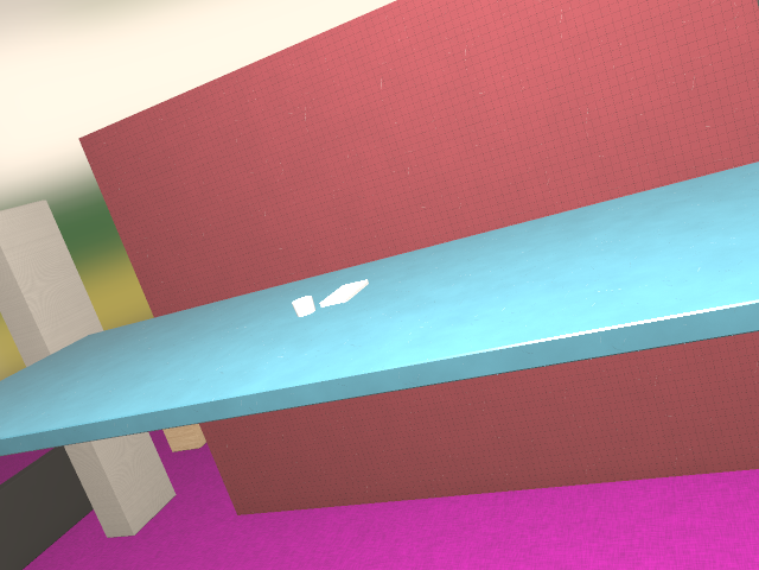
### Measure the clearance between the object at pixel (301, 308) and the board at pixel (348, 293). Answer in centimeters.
1.0

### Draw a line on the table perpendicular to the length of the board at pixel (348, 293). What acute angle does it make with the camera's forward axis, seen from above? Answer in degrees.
67

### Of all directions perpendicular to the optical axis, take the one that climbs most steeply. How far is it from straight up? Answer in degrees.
12

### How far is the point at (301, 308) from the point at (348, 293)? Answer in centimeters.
8.3

